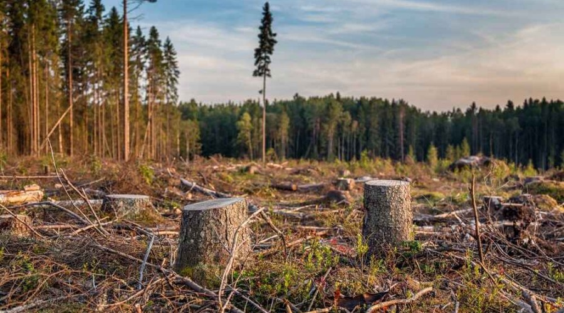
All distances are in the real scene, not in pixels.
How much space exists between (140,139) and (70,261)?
4452 centimetres

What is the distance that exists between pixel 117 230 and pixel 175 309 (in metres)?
3.50

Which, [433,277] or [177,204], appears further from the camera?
[177,204]

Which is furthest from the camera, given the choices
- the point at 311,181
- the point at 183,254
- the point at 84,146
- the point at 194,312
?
the point at 84,146

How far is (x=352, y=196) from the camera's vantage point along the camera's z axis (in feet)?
43.0

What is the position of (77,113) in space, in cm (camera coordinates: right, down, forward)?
(-1893, -397, 4106)

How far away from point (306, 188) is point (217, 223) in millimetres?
11013

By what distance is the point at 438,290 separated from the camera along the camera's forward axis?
441cm

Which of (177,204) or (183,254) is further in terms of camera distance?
(177,204)

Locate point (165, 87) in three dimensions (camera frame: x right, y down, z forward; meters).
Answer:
(-12.50, -7.38, 47.72)

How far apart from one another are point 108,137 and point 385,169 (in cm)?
3816

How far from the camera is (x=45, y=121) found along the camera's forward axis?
32.6 metres

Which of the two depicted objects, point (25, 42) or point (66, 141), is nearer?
point (25, 42)

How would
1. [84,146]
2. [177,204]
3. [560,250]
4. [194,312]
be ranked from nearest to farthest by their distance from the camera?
[194,312] < [560,250] < [177,204] < [84,146]

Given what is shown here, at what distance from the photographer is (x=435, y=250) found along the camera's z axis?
16.7 ft

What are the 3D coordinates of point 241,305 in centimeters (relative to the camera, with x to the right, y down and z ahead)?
(-35, 130, 387)

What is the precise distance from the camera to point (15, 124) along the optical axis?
3516cm

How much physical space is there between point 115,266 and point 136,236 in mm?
1490

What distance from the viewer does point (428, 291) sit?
4.21m

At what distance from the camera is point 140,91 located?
144 ft

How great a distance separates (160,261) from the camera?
4.78 meters

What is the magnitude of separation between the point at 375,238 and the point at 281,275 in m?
1.49

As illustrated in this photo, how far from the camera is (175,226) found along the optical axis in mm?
7480
